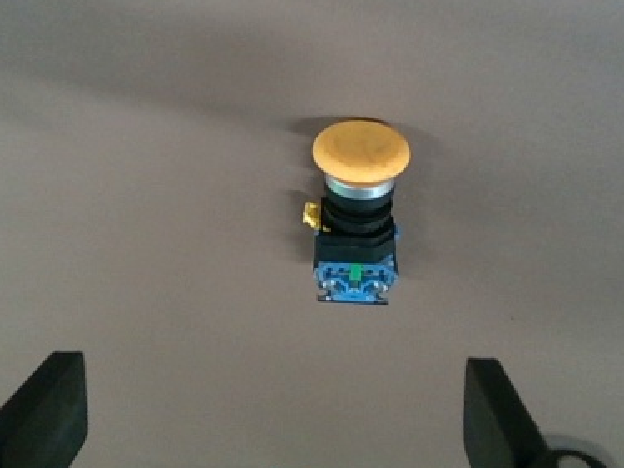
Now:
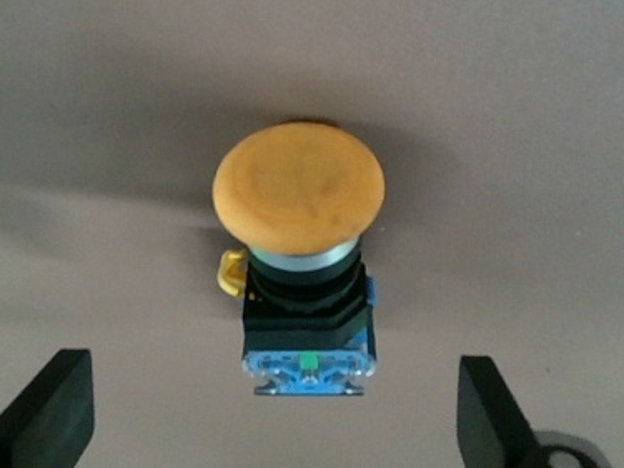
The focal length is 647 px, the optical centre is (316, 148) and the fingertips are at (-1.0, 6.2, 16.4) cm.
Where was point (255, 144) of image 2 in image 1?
[336, 128]
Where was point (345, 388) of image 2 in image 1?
[376, 299]
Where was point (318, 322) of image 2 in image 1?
[365, 241]
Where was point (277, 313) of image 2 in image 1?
[339, 234]
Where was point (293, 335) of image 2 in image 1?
[348, 249]
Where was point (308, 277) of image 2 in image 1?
[362, 205]
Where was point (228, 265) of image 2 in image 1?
[309, 210]
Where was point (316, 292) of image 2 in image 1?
[366, 217]
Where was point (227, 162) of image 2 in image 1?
[321, 136]
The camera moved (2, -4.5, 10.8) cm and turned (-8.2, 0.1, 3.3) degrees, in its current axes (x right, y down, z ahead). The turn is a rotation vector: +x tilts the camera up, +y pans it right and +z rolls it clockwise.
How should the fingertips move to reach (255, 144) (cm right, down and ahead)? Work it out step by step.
In image 1: (336, 128)
Lens distortion: small
Without the rotation = (336, 128) rotated by (8.2, -0.1, -3.3) degrees = (331, 33)
Disparity in y = 33 − 144 = -111 px
Pixels from centre = 33 − 148 = -115 px
Depth = (focal length × move down − pixels from centre × move ahead) / disparity = (647 × (-4.5) − (-115) × 10.8) / (-111) = (-2911.5 − (-1242)) / (-111) = -1669.5 / (-111) = 15.0 cm
Right of the camera = (x − centre x) × depth / focal length = (255 − 316) × 15.0 / 647 = -1.4 cm
Down from the camera = (y − centre y) × depth / focal length = (144 − 148) × 15.0 / 647 = -0.1 cm
From the fingertips = (right, down, depth) − fingertips = (-1.4, -0.1, 15.0) − (-1.0, 6.2, 16.4) = (-0.4, -6.3, -1.4) cm
Between the fingers? no
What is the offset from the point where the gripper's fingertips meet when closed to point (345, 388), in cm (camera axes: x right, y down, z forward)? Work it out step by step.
In image 1: (376, 299)
Lens distortion: small
Without the rotation = (376, 299) rotated by (8.2, -0.1, -3.3) degrees = (379, 200)
Disparity in y = 200 − 388 = -188 px
Pixels from centre = 200 − 148 = 52 px
Depth = (focal length × move down − pixels from centre × move ahead) / disparity = (647 × (-4.5) − 52 × 10.8) / (-188) = (-2911.5 − 561.6) / (-188) = -3473.1 / (-188) = 18.5 cm
Right of the camera = (x − centre x) × depth / focal length = (345 − 316) × 18.5 / 647 = 0.8 cm
Down from the camera = (y − centre y) × depth / focal length = (388 − 148) × 18.5 / 647 = 6.9 cm
From the fingertips = (right, down, depth) − fingertips = (0.8, 6.9, 18.5) − (-1.0, 6.2, 16.4) = (1.8, 0.7, 2.1) cm
Between the fingers? no
